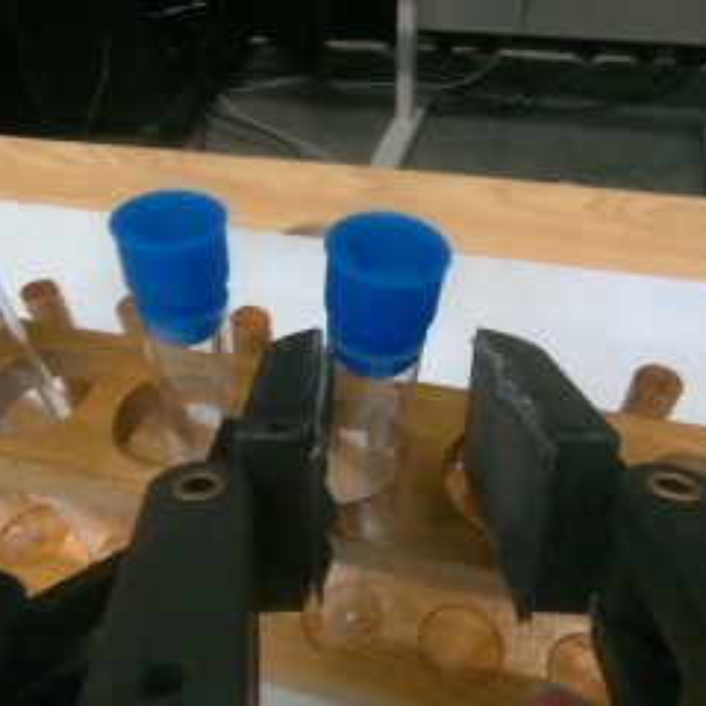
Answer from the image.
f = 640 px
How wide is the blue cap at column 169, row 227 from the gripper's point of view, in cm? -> 1.4 cm
